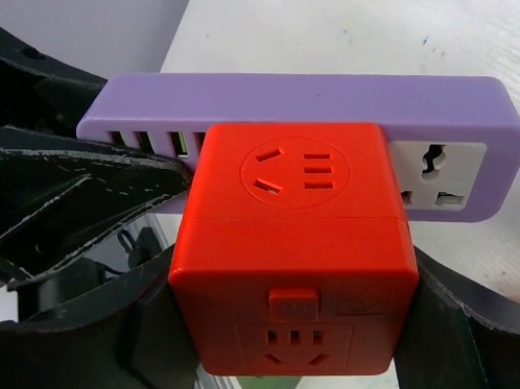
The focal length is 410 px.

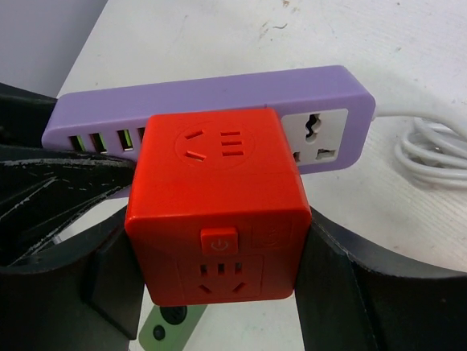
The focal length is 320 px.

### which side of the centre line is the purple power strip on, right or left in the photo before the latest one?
left

